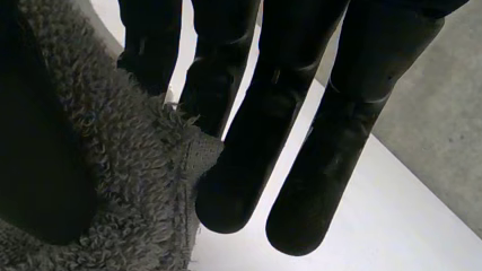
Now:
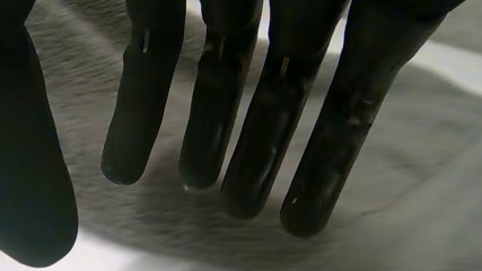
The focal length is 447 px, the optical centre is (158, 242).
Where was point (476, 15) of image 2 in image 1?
out of view
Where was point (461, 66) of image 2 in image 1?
[449, 229]
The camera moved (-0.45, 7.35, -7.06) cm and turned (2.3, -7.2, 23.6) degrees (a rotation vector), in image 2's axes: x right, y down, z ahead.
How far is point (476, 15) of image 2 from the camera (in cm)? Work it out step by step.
In image 1: out of view, so can't triangulate
Estimated depth ≈ 54.7 cm
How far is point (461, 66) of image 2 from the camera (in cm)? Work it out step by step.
In image 1: (449, 229)
Lens distortion: small
Corrected for the turn = (449, 229) rotated by (-2.3, 7.2, -23.6) degrees = (503, 108)
Shift in x = 503 − 461 = 42 px
Pixels from centre = 503 − 158 = 345 px
Depth = (focal length × move right − pixels from centre × move ahead) / shift = (447 × (-0.45) − 345 × (-7.06)) / 42 = (-201.15 − (-2435.7)) / 42 = 2234.55 / 42 = 53.2 cm
